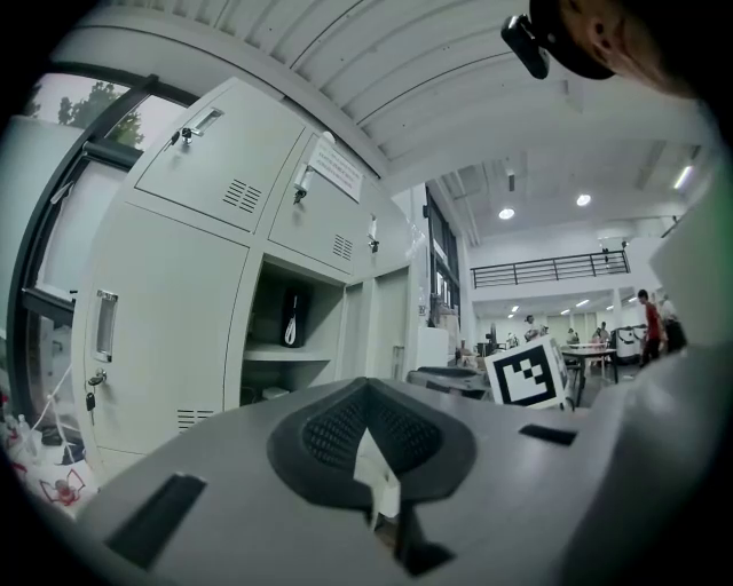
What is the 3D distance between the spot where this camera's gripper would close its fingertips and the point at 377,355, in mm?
298

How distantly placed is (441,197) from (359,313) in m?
4.976

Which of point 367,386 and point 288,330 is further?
point 288,330

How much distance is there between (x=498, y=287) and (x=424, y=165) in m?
5.514

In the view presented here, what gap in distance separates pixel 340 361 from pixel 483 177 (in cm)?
555.8

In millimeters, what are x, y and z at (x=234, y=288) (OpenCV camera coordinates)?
(-242, -7, 278)

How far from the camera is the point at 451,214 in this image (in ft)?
15.308

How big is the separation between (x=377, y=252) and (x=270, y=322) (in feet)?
1.626

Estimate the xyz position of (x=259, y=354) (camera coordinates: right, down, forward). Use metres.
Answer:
(-0.240, 0.142, 0.349)

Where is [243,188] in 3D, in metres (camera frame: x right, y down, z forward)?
(-0.256, -0.221, 0.290)

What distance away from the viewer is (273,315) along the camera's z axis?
64.3 centimetres

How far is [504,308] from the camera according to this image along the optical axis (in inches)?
195.37

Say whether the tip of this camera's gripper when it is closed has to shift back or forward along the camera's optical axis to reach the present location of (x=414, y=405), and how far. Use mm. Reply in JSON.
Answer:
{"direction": "back", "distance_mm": 38}

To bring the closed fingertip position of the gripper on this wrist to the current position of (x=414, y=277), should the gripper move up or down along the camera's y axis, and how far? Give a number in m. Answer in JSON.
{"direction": "up", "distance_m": 0.086}

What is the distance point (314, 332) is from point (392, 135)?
1.751 meters

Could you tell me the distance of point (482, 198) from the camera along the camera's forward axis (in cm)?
424.6

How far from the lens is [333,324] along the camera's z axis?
0.520m

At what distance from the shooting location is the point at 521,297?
4.434 m

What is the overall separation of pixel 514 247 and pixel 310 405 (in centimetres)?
721.8

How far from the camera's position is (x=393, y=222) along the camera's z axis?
2.433 feet

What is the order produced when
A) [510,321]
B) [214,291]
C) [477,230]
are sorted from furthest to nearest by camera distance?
[477,230], [510,321], [214,291]

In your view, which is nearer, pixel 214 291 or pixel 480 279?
pixel 214 291

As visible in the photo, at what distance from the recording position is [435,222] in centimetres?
418.0

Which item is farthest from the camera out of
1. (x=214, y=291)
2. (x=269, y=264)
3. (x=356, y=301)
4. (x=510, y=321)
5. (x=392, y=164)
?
(x=510, y=321)

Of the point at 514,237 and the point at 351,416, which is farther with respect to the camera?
the point at 514,237

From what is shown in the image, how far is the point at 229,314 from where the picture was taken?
0.269 metres

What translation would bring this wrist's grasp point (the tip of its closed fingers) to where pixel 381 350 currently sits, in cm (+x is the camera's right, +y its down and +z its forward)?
(3.2, 8.1, 27.7)
